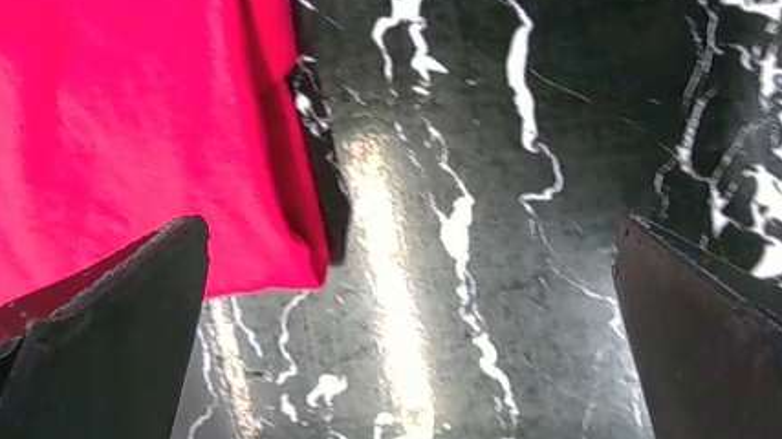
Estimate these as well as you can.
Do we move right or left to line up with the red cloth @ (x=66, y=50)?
The answer is left.
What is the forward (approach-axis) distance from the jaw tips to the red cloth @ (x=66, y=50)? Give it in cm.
The red cloth @ (x=66, y=50): 13.6 centimeters.
